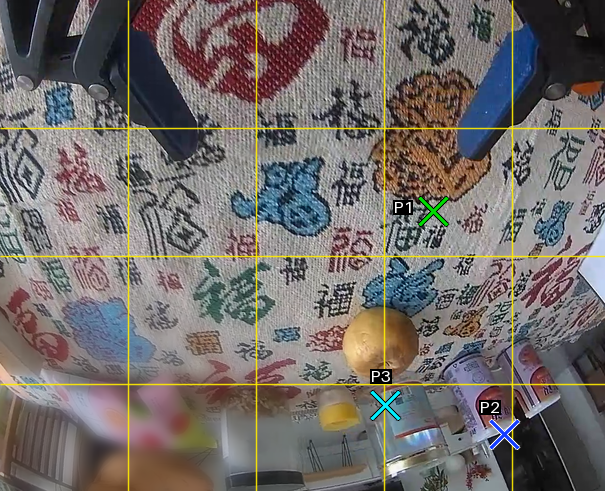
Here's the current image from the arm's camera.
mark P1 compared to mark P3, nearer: mark P1
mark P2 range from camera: 212.3 centimeters
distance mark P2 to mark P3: 308.1 centimeters
